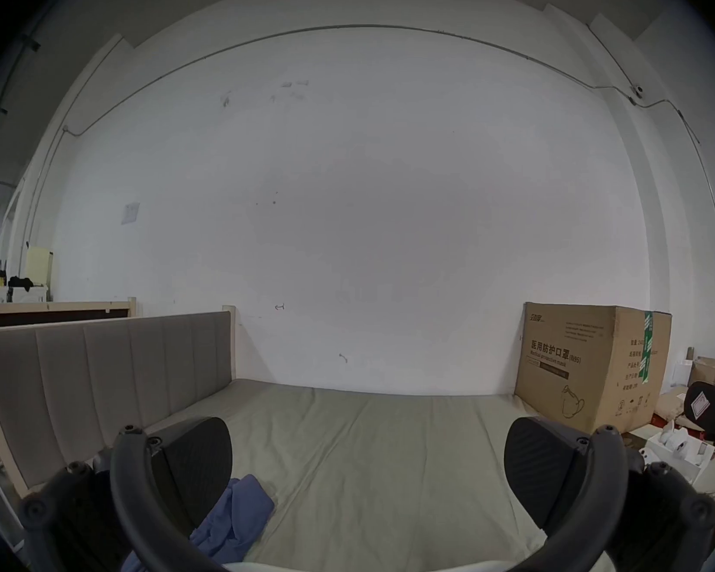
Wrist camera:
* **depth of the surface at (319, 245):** 118.9 cm
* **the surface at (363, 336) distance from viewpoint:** 115.0 cm
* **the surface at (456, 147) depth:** 117.2 cm
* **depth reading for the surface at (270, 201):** 122.0 cm
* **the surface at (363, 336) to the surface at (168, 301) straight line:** 120.4 cm
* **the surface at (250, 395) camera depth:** 95.3 cm
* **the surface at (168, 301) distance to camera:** 122.8 cm
